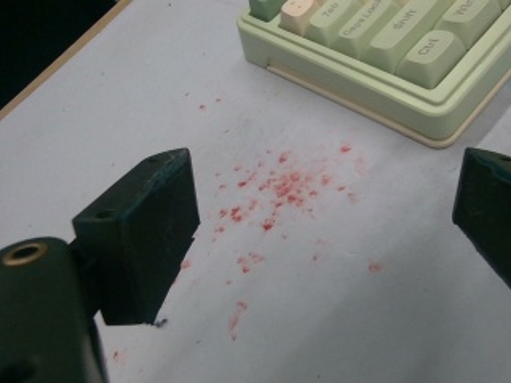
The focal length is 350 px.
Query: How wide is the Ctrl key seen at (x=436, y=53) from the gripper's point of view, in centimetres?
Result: 1.6 cm
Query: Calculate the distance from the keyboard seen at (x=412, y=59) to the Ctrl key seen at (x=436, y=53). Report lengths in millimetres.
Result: 9 mm
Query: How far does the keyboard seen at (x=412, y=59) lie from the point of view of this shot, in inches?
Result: 5.2 in
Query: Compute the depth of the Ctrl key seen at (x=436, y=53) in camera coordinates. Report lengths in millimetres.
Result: 130 mm
